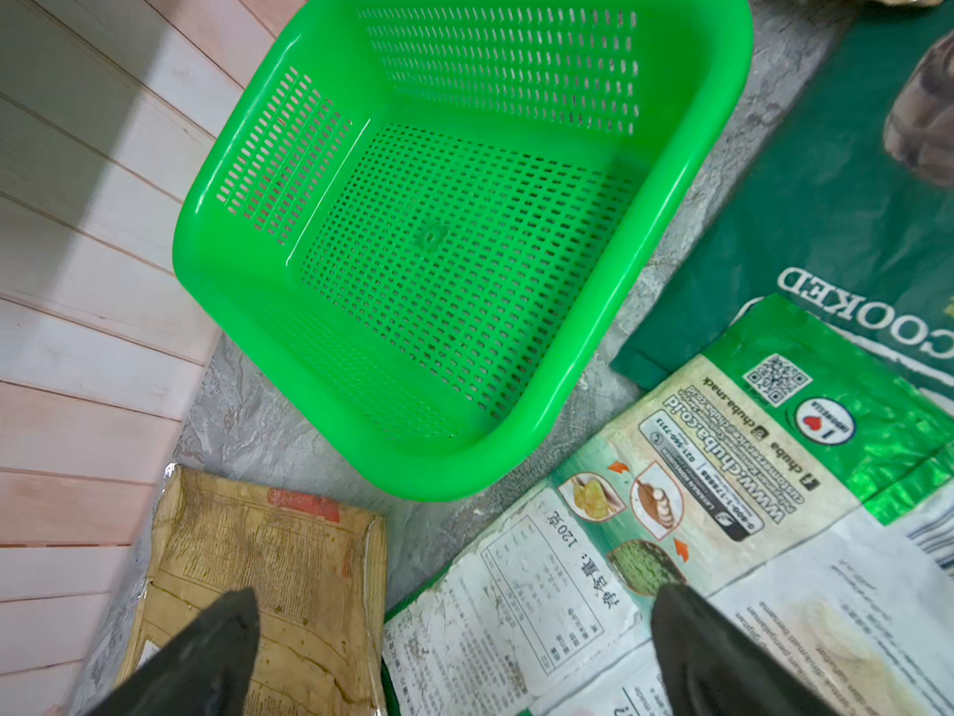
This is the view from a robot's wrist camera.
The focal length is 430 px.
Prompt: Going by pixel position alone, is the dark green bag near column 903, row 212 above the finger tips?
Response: yes

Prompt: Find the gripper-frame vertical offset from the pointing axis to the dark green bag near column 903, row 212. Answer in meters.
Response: up by 0.055 m

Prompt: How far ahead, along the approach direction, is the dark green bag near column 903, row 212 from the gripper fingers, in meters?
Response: ~0.138 m

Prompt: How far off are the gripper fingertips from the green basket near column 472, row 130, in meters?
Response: ~0.338 m

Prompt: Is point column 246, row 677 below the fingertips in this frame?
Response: yes

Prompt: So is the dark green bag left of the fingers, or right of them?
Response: right

